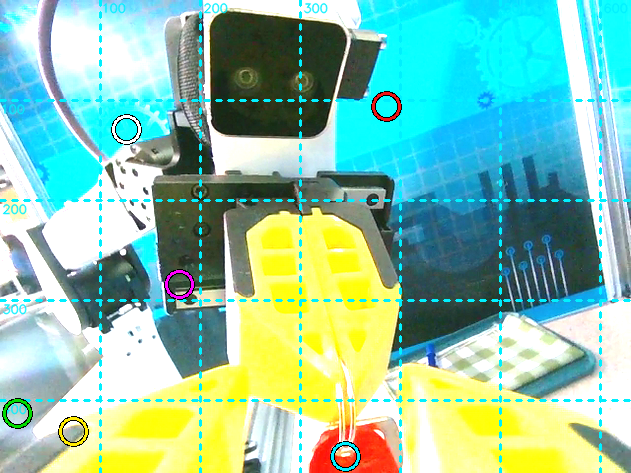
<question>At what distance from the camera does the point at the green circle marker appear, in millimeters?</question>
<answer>Roughly 2740 mm</answer>
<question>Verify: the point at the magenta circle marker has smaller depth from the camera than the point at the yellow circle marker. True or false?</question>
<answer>False</answer>
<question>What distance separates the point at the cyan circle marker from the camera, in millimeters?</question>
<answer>Roughly 91 mm</answer>
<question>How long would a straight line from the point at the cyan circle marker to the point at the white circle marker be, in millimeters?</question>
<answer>Roughly 756 mm</answer>
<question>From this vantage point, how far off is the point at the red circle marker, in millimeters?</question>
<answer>Roughly 699 mm</answer>
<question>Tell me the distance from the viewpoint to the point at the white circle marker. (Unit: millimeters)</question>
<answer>Roughly 706 mm</answer>
